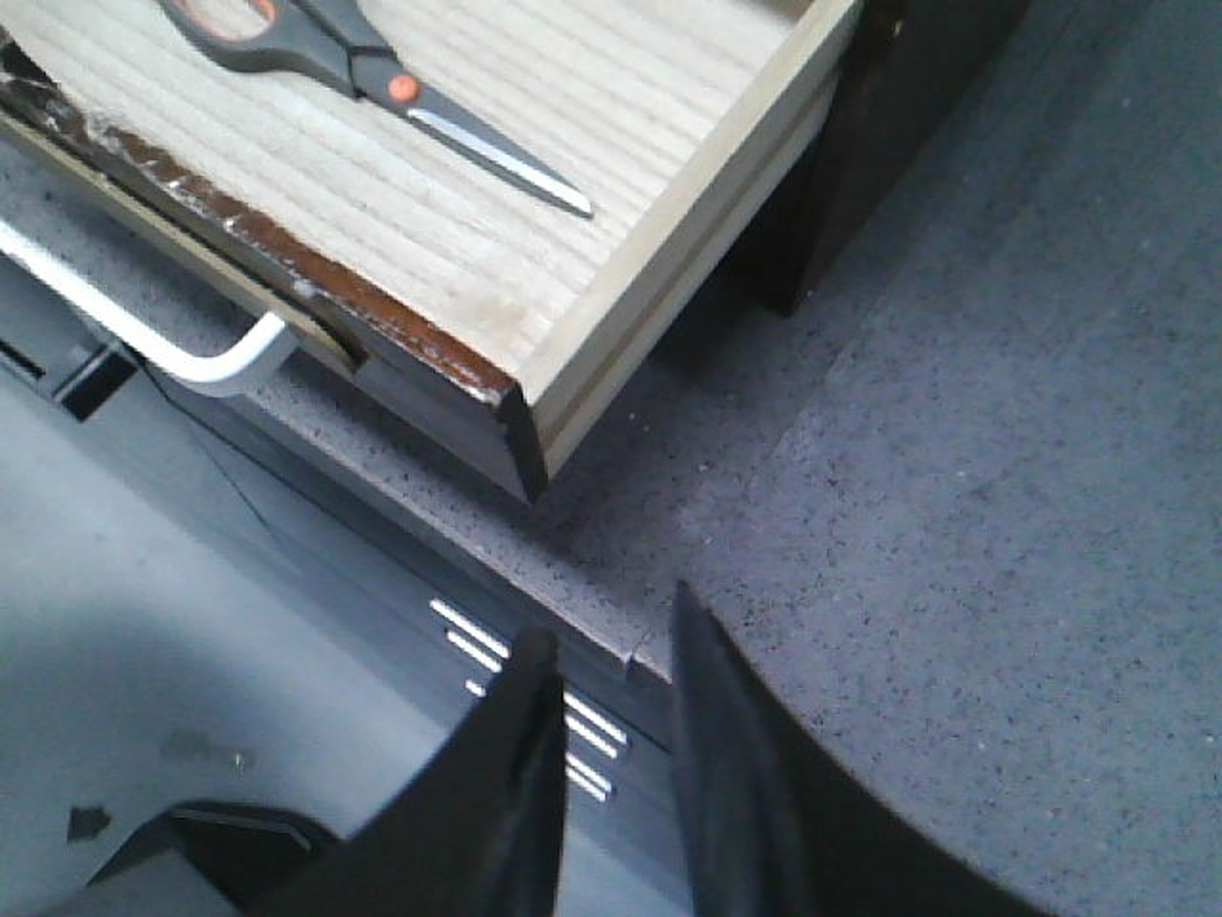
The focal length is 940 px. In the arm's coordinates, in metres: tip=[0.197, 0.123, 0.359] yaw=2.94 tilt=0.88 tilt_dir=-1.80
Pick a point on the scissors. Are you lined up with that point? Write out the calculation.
Scissors: at (325, 39)
Going straight down, the gripper lands at: (607, 878)
Gap right in the image: about -0.097 m
Gap up in the image: about 0.258 m
Image right, in the arm's axes = (cos(yaw), sin(yaw)) = (cos(2.94), sin(2.94)) = (-0.980, 0.200)
Image up, in the arm's axes = (-sin(yaw), cos(yaw)) = (-0.200, -0.980)
Move = gap right * image right + gap up * image up = -0.097 * (-0.980, 0.200) + 0.258 * (-0.200, -0.980) = (0.043, -0.272) m
Goal = tip + move = (0.197, 0.123) + (0.043, -0.272) = (0.240, -0.149) m
Length of the move = sqrt(0.043^2 + (-0.272)^2) = 0.275 m
Lined up (within 0.02 m)? 0.275 >= 0.02, so no
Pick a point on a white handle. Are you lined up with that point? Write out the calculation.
White handle: at (226, 373)
Going straight down, the gripper lands at: (607, 878)
Gap right in the image: about -0.105 m
Gap up in the image: about 0.116 m
Image right, in the arm's axes = (cos(yaw), sin(yaw)) = (cos(2.94), sin(2.94)) = (-0.980, 0.200)
Image up, in the arm's axes = (-sin(yaw), cos(yaw)) = (-0.200, -0.980)
Move = gap right * image right + gap up * image up = -0.105 * (-0.980, 0.200) + 0.116 * (-0.200, -0.980) = (0.080, -0.135) m
Goal = tip + move = (0.197, 0.123) + (0.080, -0.135) = (0.277, -0.012) m
Length of the move = sqrt(0.080^2 + (-0.135)^2) = 0.157 m
Lined up (within 0.02 m)? 0.157 >= 0.02, so no
